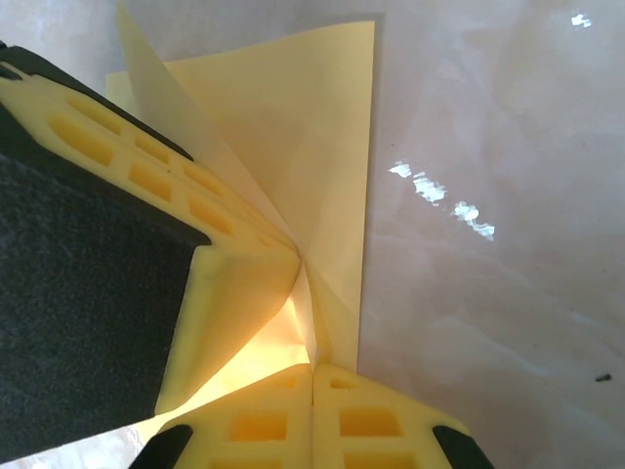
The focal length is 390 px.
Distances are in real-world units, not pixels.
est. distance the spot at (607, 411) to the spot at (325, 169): 3 in.
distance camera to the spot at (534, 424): 3 in.
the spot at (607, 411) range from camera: 3 in.
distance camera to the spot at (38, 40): 6 in.
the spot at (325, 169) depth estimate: 4 in.
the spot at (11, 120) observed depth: 2 in.
